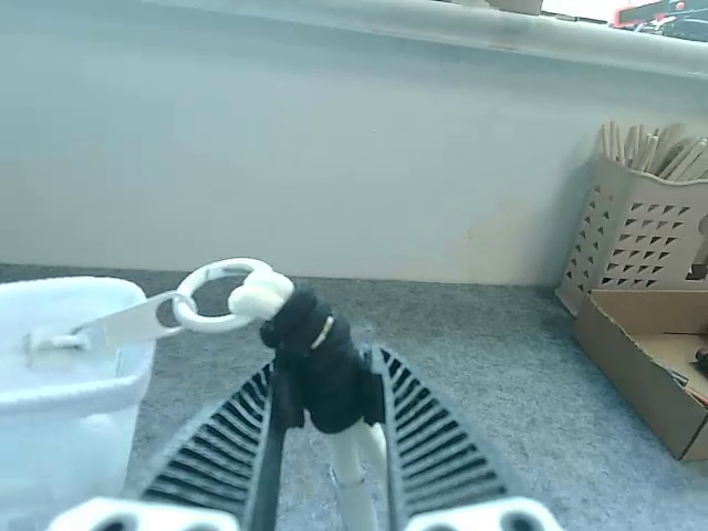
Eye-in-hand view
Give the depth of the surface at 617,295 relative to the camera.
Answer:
Maybe 22.4 inches.
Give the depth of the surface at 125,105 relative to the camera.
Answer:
Maybe 19.6 inches.
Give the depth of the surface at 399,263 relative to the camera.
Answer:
Maybe 24.8 inches.
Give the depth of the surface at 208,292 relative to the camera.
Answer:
Maybe 21.1 inches.
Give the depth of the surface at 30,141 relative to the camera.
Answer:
Maybe 19.7 inches.
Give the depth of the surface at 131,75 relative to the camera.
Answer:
Maybe 19.1 inches.
